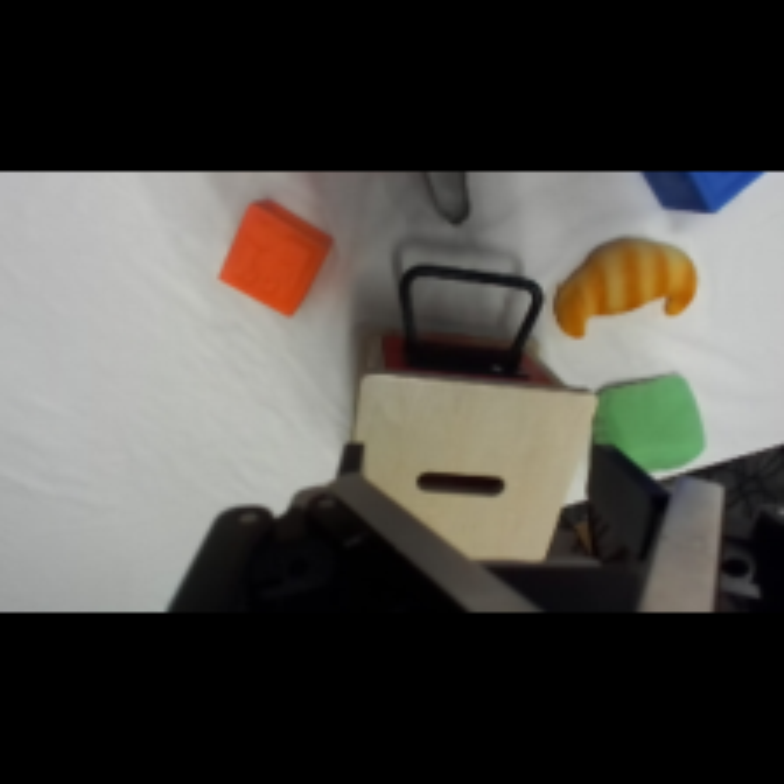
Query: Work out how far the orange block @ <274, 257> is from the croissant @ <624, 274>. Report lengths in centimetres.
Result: ~26.2 cm.
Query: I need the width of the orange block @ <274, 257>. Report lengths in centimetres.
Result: ~5.6 cm.
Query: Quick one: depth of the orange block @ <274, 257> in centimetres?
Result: ~28.6 cm.
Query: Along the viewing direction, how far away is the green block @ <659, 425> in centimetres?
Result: ~38.3 cm.
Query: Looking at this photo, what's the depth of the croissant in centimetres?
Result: ~32.7 cm.
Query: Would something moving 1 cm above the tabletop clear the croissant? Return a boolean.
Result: False
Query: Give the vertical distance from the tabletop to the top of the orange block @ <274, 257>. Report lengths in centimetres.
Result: ~5.2 cm.
